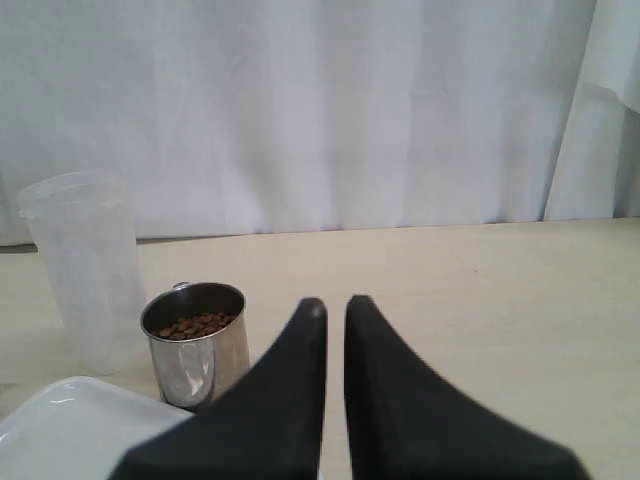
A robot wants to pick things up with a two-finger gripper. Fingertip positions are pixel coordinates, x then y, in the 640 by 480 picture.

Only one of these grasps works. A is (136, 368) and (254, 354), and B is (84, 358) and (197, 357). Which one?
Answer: A

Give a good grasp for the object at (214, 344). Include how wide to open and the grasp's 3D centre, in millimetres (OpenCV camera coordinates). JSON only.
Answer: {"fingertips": [[142, 344], [252, 340]], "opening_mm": 90, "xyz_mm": [-100, 100, 406]}

